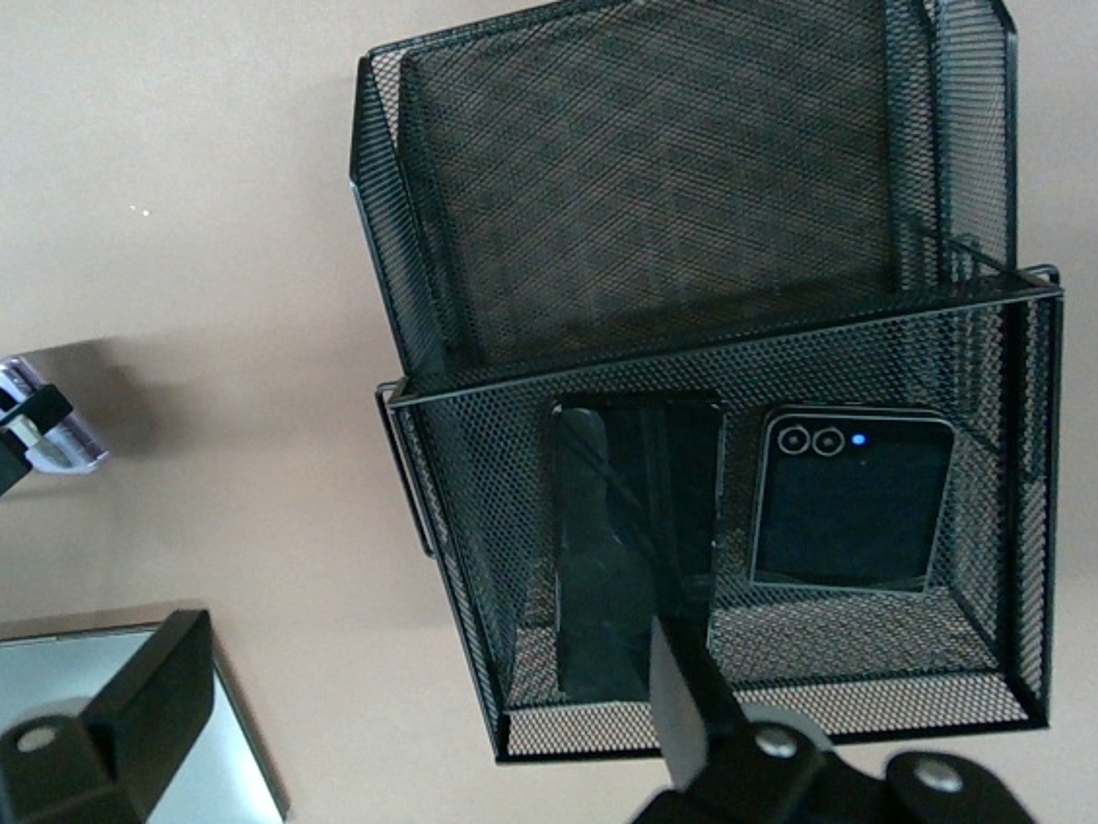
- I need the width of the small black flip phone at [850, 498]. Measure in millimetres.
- I'd estimate 72 millimetres.
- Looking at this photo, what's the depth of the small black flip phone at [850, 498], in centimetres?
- It's 30.2 centimetres away.
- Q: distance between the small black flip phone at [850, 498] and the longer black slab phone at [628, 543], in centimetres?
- They're about 9.2 centimetres apart.
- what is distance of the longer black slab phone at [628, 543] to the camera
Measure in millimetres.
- It's about 330 millimetres away.
